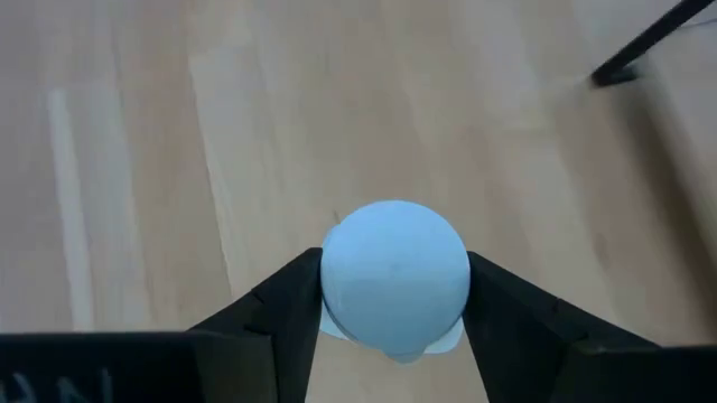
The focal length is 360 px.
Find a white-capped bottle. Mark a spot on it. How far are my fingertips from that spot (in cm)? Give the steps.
Where the fingertips would meet: at (395, 268), depth ≈ 11.0 cm
White-capped bottle: at (394, 284), depth ≈ 9.3 cm
Forward = object depth - fingertip depth = 9.3 - 11.0 = -1.7 cm
Right of the fingertips ≈ -0.2 cm
Down from the fingertips ≈ 0.2 cm
Total distance = √(forward² + right² + down²) = √((-1.7)² + (-0.2)² + 0.2²) = 1.7 cm
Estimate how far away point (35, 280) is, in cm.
21.9
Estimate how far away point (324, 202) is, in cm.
23.6
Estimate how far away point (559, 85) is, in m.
0.26
